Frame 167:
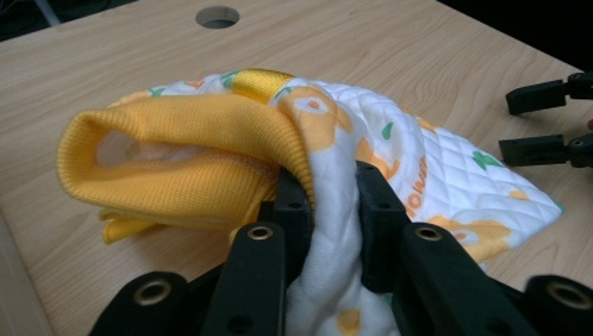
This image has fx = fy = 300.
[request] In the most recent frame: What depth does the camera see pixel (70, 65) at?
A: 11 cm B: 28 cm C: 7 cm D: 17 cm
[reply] B
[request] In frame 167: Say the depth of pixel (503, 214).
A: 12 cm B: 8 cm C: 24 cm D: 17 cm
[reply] A
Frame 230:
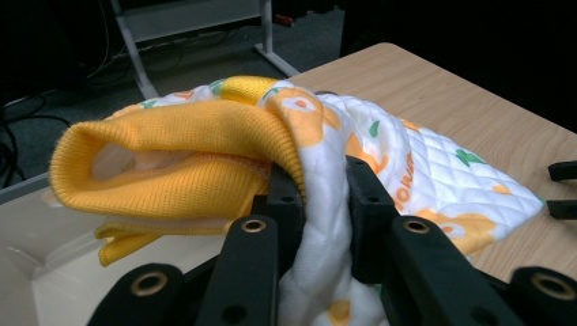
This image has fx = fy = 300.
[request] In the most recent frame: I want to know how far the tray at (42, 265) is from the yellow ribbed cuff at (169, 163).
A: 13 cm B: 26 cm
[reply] B
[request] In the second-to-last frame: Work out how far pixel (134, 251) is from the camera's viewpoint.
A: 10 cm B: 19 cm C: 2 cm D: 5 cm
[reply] B
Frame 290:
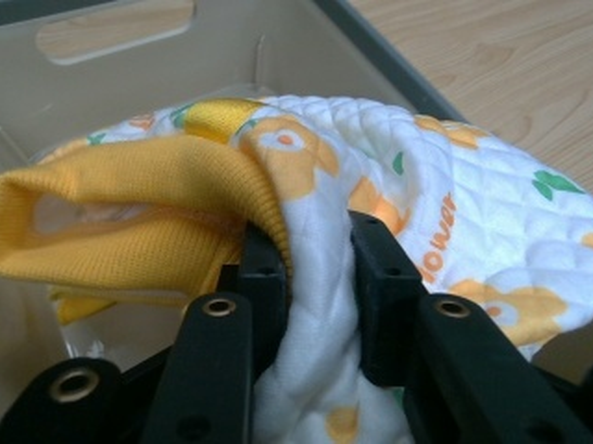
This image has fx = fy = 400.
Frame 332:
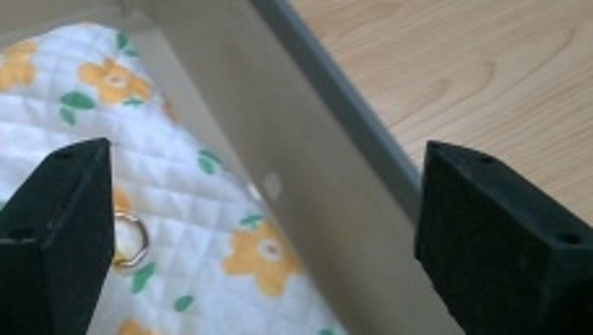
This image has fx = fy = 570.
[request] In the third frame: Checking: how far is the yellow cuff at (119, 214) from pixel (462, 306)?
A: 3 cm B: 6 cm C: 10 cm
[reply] C
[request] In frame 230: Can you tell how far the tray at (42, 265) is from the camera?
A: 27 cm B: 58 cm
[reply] A
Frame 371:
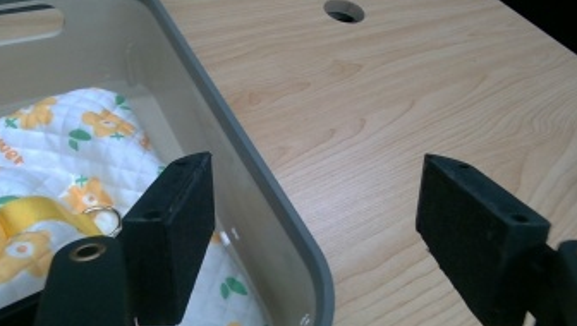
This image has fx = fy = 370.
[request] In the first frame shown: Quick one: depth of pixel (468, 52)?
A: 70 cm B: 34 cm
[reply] B
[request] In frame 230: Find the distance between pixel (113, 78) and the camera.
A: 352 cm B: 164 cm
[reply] B
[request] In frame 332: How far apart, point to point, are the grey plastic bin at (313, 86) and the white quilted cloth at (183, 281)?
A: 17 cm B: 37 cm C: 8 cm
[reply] C
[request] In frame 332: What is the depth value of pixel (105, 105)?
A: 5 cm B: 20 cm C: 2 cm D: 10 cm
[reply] B
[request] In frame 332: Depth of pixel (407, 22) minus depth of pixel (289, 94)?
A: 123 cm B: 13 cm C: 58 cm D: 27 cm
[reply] B
